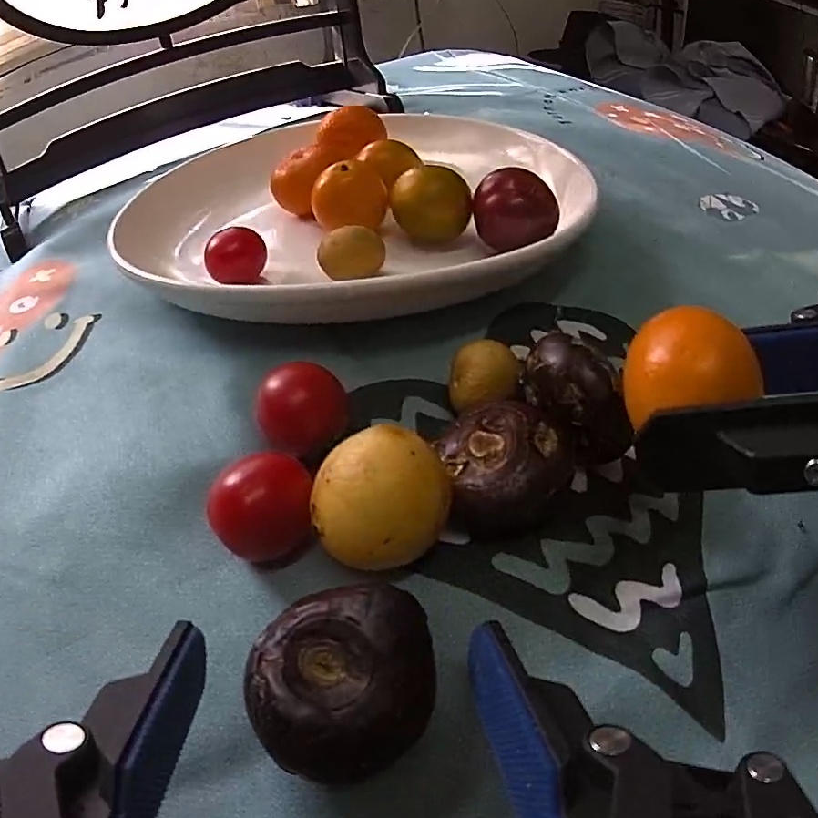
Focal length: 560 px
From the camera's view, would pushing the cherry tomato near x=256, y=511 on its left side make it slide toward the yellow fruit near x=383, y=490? yes
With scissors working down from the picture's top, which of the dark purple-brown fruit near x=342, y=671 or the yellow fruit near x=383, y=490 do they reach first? the yellow fruit
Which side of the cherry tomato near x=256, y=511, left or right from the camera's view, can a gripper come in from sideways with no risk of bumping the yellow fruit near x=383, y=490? left
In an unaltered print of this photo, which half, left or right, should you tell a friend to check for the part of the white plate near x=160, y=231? left
